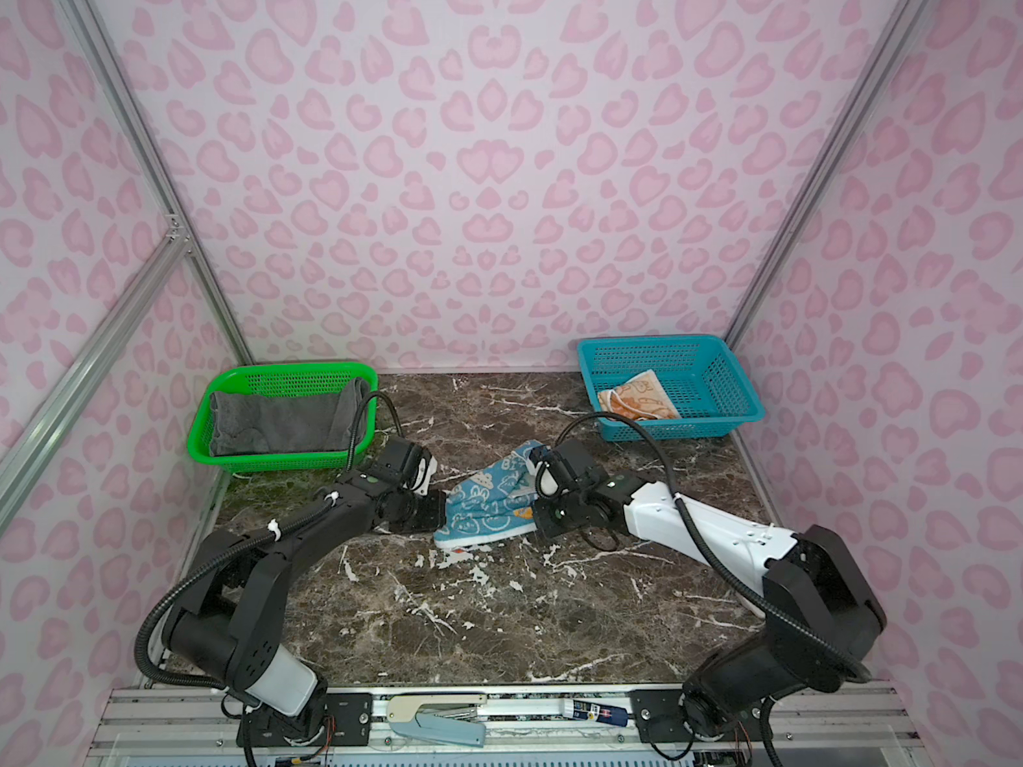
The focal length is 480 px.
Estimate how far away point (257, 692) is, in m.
0.537
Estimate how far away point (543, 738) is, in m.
0.735
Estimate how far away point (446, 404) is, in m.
1.165
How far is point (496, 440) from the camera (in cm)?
109.6
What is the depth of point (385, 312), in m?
1.136
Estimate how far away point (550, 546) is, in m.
0.932
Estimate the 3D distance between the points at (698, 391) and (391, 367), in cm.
76.5
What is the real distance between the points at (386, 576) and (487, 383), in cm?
52.9
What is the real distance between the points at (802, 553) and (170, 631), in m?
0.616
